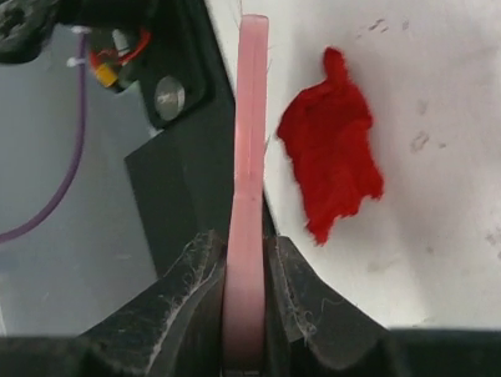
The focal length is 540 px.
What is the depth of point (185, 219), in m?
0.39
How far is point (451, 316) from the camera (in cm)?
25.9
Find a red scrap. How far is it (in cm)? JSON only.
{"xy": [325, 121], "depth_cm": 28.5}
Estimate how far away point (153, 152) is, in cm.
41.4
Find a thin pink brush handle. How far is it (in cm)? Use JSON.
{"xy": [244, 265], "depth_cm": 12.6}
